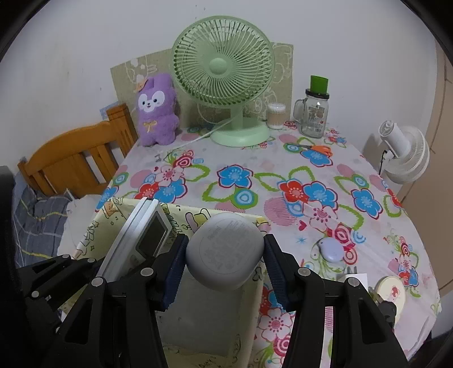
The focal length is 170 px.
Of the two, the purple plush and the round white earbud case, which one is farther back?
=> purple plush
Give me the range from the camera to the green lid. [metres]
=> 0.349
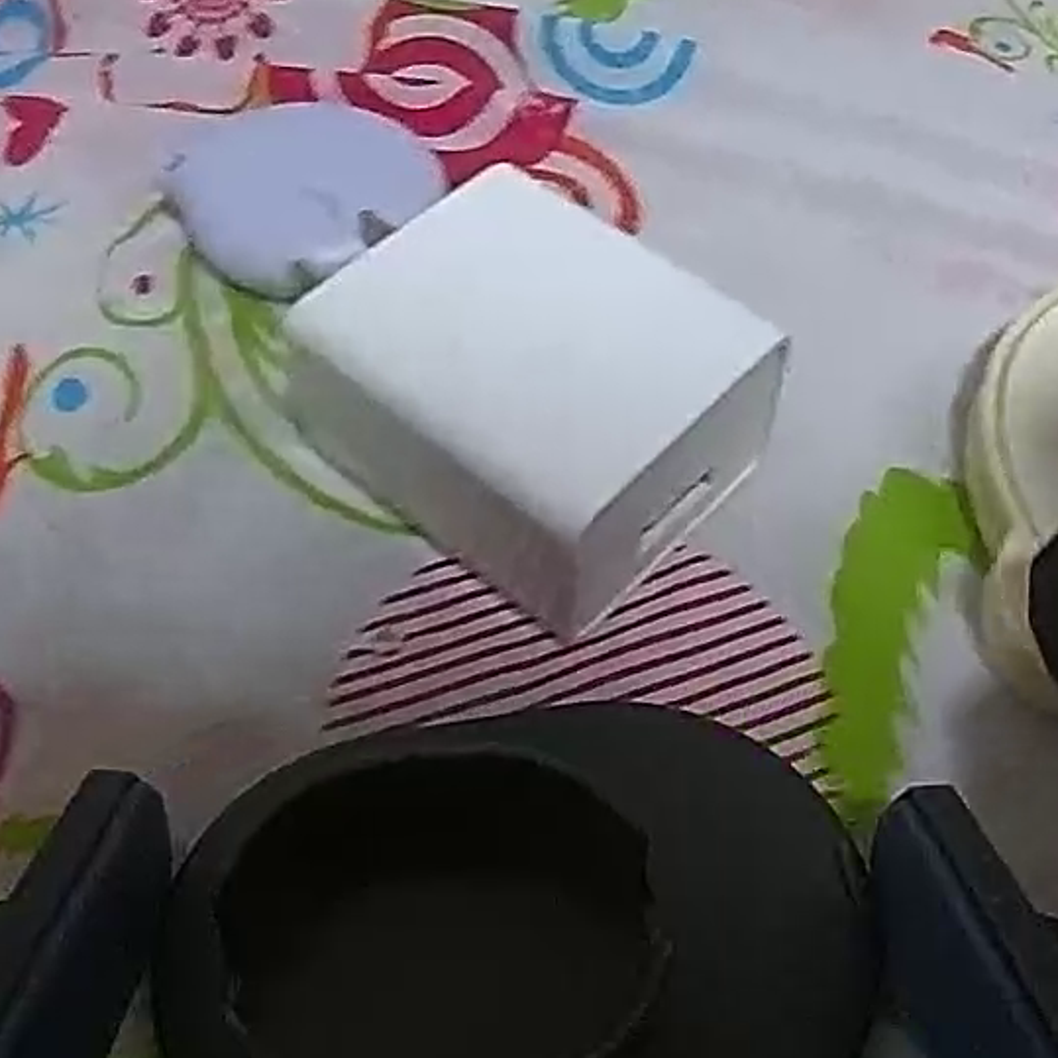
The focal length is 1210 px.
Of the two, the white charger block and the black round stand, which one is farther back?
=> white charger block
